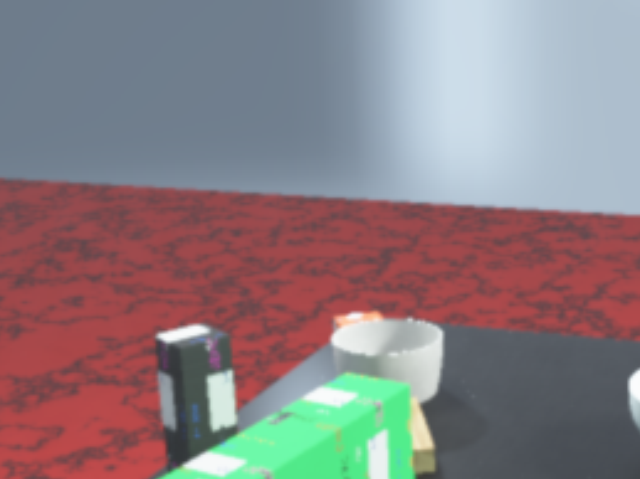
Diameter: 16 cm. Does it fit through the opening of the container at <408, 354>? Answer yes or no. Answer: No.
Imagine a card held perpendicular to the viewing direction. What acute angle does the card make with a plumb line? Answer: 14 deg.
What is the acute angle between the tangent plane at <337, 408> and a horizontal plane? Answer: 0 deg.
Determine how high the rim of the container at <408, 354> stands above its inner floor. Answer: 5 cm.
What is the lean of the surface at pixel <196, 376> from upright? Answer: 1 deg.
